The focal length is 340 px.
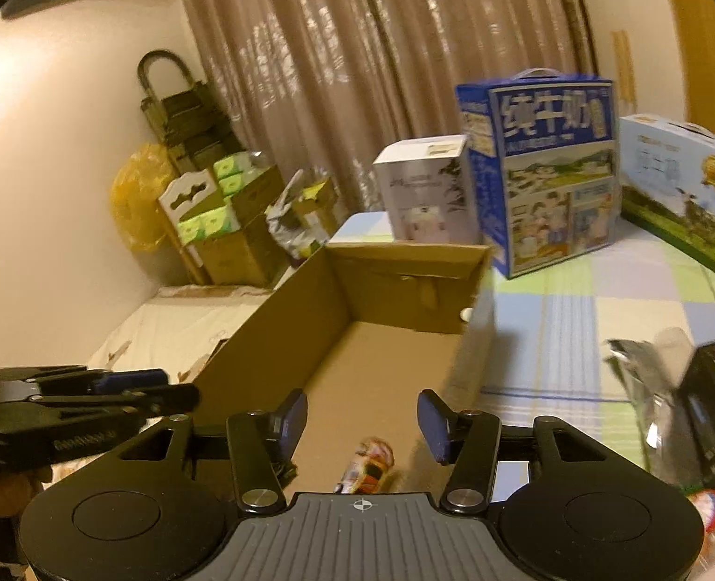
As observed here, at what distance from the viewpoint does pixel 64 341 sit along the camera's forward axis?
1.132 meters

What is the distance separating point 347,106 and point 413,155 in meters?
1.200

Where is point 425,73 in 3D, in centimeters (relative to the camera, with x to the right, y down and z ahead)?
(28.6, -94.0, 127.5)

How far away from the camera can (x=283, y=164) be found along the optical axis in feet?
5.912

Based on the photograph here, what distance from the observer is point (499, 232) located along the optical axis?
1.503 feet

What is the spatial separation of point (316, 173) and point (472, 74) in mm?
936

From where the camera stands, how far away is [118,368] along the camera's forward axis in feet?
3.678

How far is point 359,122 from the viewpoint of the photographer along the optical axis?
152.4cm

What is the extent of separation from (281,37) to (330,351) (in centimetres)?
160.6

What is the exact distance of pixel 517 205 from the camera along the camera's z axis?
0.420 meters

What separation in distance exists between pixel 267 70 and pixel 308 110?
0.325 meters

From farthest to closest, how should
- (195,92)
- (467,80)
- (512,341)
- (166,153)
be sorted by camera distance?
(195,92)
(166,153)
(467,80)
(512,341)

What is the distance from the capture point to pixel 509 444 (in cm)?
7.9

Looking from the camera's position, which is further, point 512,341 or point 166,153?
point 166,153

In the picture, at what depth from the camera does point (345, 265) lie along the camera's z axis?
0.445 metres

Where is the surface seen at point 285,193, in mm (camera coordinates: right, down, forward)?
(-265, -361, 1242)

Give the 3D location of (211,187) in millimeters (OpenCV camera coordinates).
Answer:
(-687, -492, 1498)

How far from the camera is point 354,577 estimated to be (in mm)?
36

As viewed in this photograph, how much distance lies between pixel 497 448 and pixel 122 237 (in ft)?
5.729

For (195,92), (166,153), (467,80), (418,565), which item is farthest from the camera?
(195,92)

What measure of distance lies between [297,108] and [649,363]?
1.748 metres

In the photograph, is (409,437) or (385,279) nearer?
(409,437)

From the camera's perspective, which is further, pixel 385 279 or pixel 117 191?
pixel 117 191
